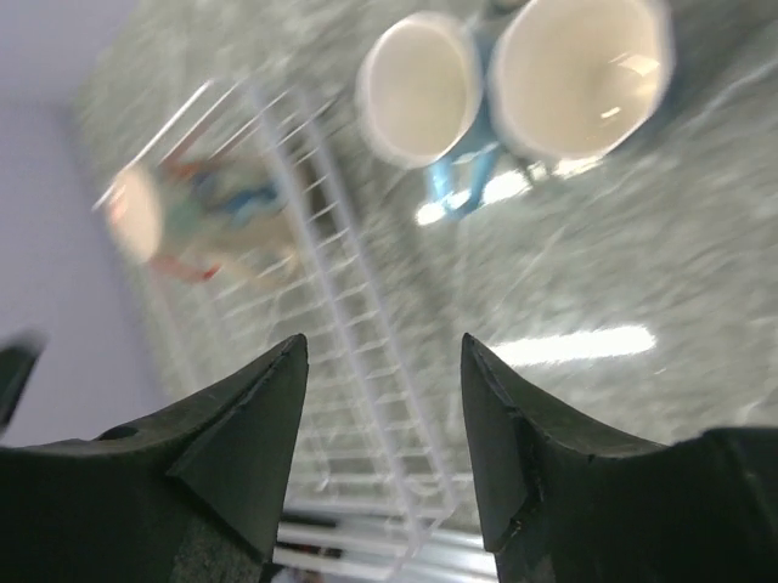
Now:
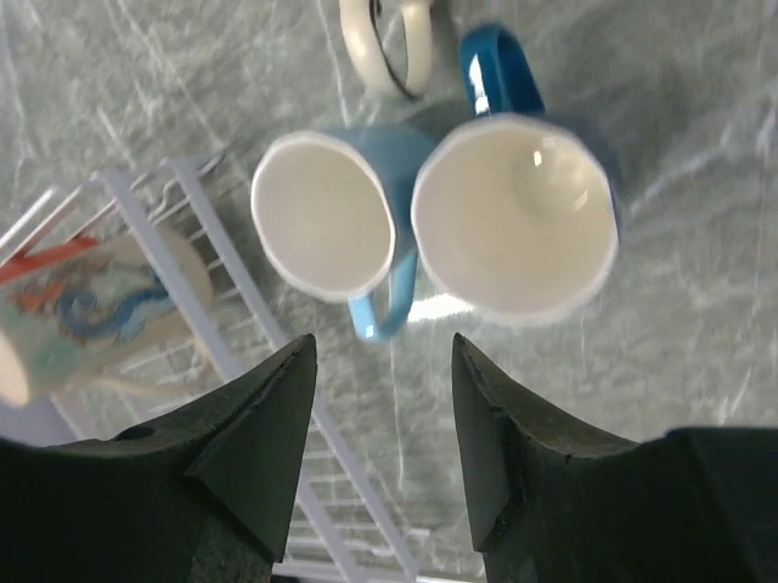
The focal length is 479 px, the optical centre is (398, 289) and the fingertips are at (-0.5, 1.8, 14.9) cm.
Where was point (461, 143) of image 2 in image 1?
[539, 5]
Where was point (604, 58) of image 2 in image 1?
out of view
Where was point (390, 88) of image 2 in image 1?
out of view
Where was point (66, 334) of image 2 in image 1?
[194, 201]
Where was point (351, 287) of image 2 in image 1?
[435, 150]
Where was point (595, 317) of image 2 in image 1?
[655, 233]
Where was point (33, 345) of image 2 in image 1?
[170, 200]
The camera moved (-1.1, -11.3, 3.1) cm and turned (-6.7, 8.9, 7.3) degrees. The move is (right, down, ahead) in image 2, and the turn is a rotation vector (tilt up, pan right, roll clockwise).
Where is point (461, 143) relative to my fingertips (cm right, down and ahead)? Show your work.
In image 1: (539, 5)
Lens distortion: small
Corrected for the turn = (539, 5) rotated by (6.7, -8.9, -7.3) degrees = (427, -79)
Disparity in y = -79 - 143 = -222 px
Pixels from centre = -79 - 289 = -368 px
Depth = (focal length * move down - pixels from centre * move ahead) / disparity = (479 * (-11.3) - (-368) * 3.1) / (-222) = (-5412.7 - (-1140.8)) / (-222) = -4271.9 / (-222) = 19.2 cm
Right of the camera = (x - centre x) * depth / focal length = (461 - 398) * 19.2 / 479 = 2.5 cm
Down from the camera = (y - centre y) * depth / focal length = (143 - 289) * 19.2 / 479 = -5.9 cm
Offset = (right, down, depth) - fingertips = (2.5, -5.9, 19.2) - (-0.5, 1.8, 14.9) = (3.0, -7.7, 4.3) cm
Between the fingers? no
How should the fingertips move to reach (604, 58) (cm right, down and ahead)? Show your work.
In image 1: out of view, so can't triangulate
Depth: about 24.7 cm
Right of the camera = (x - centre x) * depth / focal length = (604 - 398) * 24.7 / 479 = 10.6 cm
Down from the camera = (y - centre y) * depth / focal length = (58 - 289) * 24.7 / 479 = -11.9 cm
Offset = (right, down, depth) - fingertips = (10.6, -11.9, 24.7) - (-0.5, 1.8, 14.9) = (11.1, -13.7, 9.8) cm
Between the fingers? no
